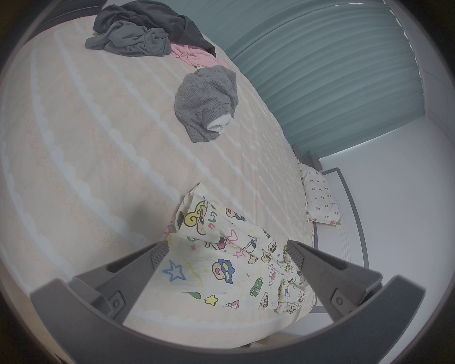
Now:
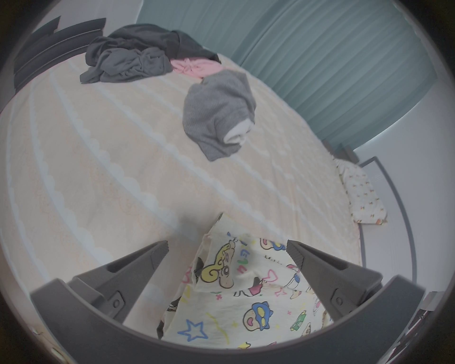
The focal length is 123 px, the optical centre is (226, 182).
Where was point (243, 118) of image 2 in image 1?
[226, 112]
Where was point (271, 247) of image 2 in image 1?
[234, 216]
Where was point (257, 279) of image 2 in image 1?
[222, 238]
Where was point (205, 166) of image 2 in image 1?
[189, 145]
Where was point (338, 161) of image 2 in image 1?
[302, 166]
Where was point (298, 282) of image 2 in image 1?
[254, 248]
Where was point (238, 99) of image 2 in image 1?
[225, 96]
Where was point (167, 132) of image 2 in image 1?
[161, 111]
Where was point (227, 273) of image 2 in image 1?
[202, 222]
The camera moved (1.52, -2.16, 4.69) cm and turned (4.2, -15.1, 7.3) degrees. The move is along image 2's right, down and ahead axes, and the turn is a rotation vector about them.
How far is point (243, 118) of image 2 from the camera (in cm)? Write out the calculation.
Match in image 1: (226, 112)
Lens distortion: too large to triangulate
Estimated depth ≈ 19.0 cm
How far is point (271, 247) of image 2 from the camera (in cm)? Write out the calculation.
Match in image 1: (234, 216)
Lens distortion: too large to triangulate
Estimated depth ≈ 16.2 cm
